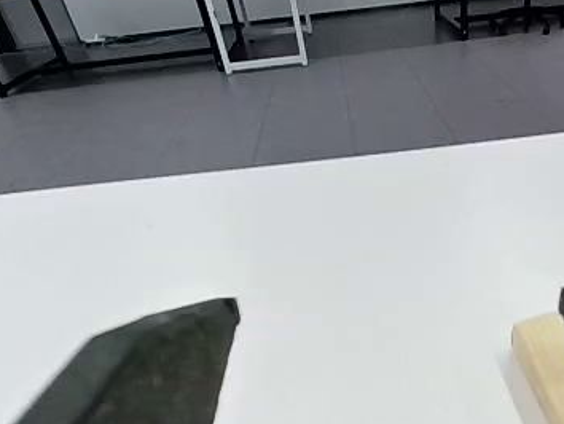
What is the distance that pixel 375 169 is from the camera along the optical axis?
1.407 feet

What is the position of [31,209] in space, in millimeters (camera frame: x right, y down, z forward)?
(-230, 2, 506)

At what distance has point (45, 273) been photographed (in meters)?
0.406

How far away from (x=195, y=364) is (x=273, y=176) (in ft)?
1.248

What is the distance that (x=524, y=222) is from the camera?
327 millimetres

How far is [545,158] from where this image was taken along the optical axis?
39.5cm

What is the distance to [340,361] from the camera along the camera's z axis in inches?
9.91

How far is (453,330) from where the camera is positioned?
9.77 inches

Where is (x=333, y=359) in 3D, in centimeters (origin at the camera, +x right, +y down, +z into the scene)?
(2.8, 8.0, 25.4)

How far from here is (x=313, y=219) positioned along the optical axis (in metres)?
0.387

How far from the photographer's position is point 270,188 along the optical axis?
17.34 inches

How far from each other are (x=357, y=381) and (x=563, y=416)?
0.099m

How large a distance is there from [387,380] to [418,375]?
0.62 inches

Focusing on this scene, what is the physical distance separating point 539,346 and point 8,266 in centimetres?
39.9

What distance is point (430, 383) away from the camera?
0.222 m

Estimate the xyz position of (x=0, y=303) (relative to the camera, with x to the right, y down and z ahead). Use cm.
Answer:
(-19.7, 6.8, 37.8)

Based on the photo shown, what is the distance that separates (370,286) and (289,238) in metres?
0.090

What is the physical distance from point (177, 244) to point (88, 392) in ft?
1.123
